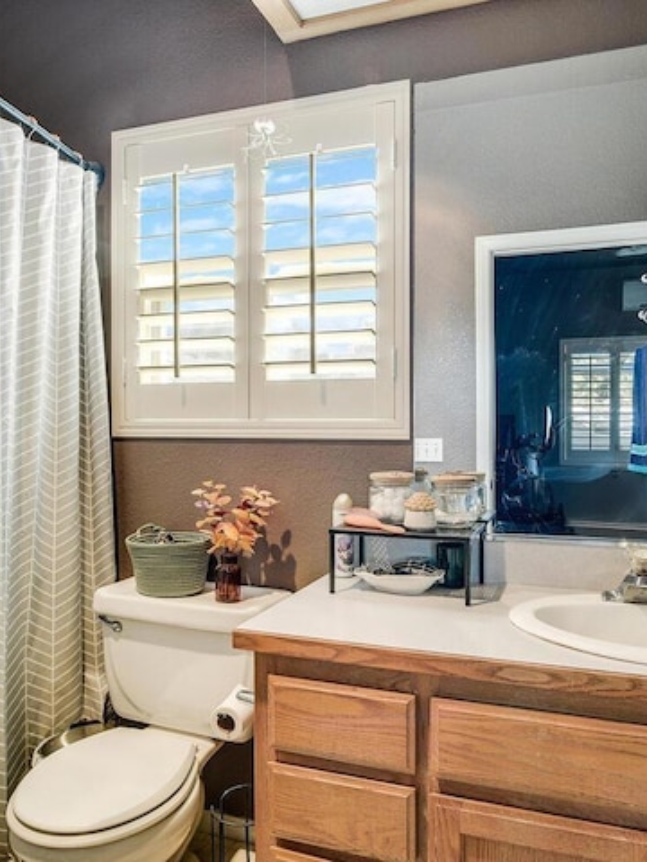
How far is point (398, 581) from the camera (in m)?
1.528
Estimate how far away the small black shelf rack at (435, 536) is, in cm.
151.8
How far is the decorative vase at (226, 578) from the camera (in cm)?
172.5
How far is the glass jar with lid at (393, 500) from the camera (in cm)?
162.0
